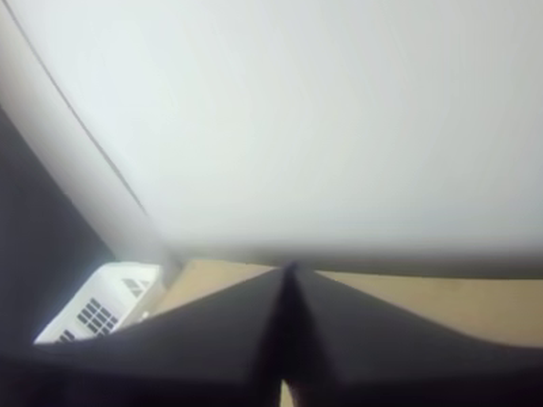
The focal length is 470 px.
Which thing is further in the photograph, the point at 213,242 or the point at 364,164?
the point at 213,242

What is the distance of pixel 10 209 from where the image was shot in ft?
5.274

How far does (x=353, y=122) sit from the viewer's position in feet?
2.294

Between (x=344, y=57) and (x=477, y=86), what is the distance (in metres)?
0.190

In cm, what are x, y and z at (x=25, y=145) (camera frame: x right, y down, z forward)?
(-97.9, -20.8, 165.7)

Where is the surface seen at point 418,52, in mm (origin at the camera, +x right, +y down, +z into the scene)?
(189, -192, 554)

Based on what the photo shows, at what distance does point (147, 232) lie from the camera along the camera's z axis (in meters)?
1.443

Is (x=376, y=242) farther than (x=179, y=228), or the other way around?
(x=179, y=228)

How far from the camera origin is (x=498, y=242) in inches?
27.63

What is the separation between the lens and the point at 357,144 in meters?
0.726

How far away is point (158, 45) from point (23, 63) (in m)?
0.641

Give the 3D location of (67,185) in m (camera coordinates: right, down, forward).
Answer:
(-0.759, -0.055, 1.618)

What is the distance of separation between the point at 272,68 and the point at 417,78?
0.775 ft

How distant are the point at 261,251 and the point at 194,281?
20.0 centimetres

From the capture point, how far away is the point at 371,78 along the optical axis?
62.2 centimetres

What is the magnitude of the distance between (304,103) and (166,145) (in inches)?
16.59

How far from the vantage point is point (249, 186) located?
96.4 cm

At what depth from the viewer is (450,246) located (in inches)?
30.19

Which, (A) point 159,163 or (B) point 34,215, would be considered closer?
(A) point 159,163

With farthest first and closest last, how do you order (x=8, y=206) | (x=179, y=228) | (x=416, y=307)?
1. (x=8, y=206)
2. (x=179, y=228)
3. (x=416, y=307)

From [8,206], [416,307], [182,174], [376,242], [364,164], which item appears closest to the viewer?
[416,307]

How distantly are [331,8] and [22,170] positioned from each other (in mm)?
1516

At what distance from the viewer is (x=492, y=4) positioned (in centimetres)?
45.5
